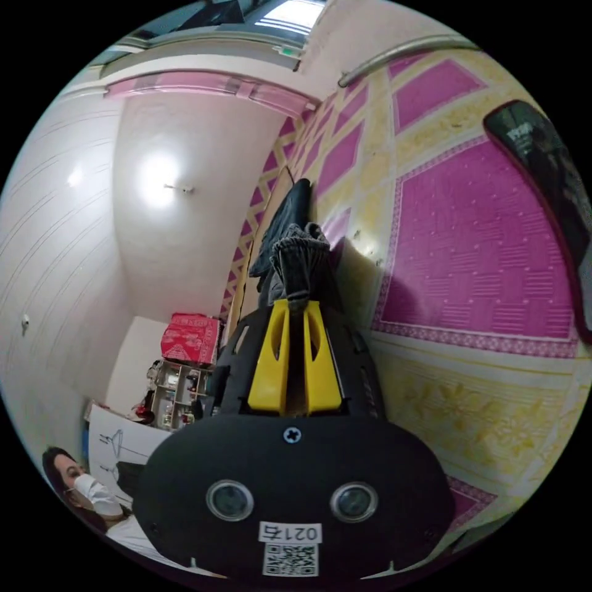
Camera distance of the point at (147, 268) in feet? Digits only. 6
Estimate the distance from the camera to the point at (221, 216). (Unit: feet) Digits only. 5
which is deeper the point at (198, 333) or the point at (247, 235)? point at (198, 333)
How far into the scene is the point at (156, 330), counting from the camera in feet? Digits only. 8
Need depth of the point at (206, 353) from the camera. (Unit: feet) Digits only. 8
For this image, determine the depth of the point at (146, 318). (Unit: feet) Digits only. 8
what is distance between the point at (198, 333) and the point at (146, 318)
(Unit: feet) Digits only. 4
